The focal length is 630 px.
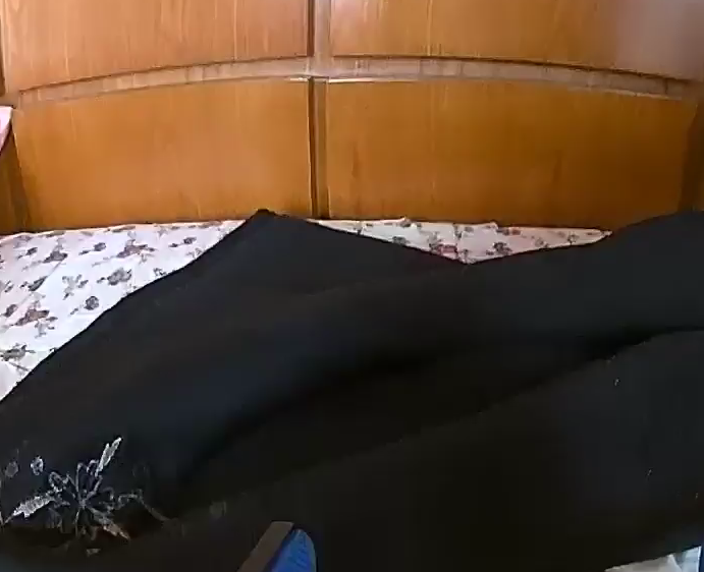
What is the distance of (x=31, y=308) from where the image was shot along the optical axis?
0.49 m

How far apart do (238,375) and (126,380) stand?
6.4cm

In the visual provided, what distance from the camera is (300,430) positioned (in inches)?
13.11

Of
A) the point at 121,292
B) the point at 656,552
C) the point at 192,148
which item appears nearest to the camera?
the point at 656,552

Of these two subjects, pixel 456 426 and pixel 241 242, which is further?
pixel 241 242

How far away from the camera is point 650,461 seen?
27.1 cm

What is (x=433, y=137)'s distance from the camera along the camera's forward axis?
0.57 metres

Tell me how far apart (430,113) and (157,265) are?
0.28 meters

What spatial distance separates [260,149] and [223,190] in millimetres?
60

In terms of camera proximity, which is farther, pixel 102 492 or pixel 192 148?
pixel 192 148

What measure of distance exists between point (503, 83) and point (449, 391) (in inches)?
12.64

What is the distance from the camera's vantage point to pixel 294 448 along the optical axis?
0.32 m

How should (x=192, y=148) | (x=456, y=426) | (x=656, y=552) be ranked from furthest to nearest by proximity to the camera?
(x=192, y=148) → (x=456, y=426) → (x=656, y=552)

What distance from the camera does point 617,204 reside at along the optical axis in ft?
1.85

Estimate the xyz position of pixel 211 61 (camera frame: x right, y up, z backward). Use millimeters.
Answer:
(-144, 214, -566)

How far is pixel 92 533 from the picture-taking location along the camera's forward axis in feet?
0.86

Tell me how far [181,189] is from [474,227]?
304 millimetres

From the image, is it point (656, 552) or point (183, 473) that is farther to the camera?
point (183, 473)

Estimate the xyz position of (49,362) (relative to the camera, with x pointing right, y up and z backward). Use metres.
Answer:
(-0.224, -0.049, -0.414)

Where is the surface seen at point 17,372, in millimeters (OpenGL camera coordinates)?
(-252, -55, -411)

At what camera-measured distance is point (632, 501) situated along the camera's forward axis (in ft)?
0.83

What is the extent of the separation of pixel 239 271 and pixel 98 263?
6.40 inches

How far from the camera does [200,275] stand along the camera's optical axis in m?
0.49
